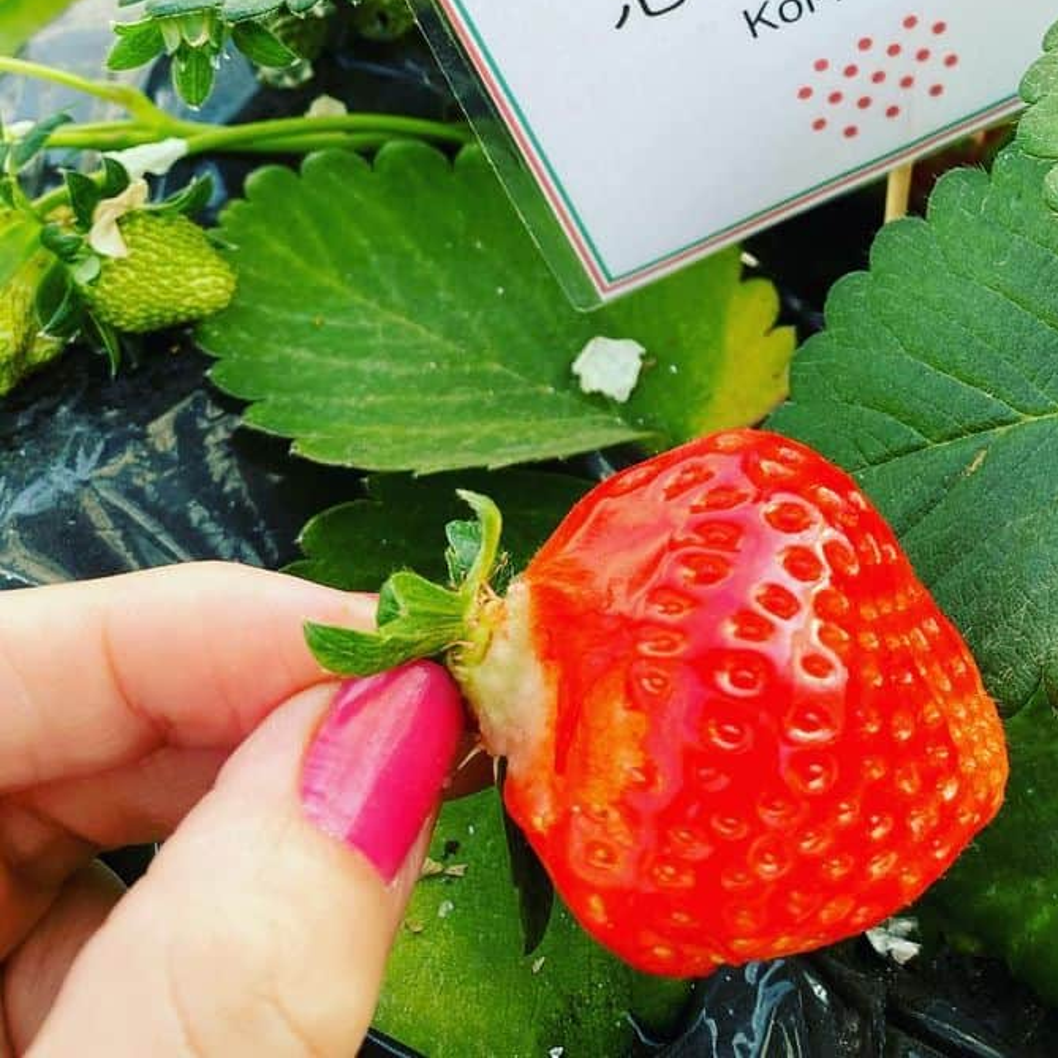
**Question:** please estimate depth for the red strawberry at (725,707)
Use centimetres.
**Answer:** 24.1 cm

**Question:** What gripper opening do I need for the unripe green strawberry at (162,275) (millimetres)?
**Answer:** 17 mm

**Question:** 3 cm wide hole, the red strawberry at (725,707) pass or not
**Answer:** No

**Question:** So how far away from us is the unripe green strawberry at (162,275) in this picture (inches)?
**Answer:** 12.6 in

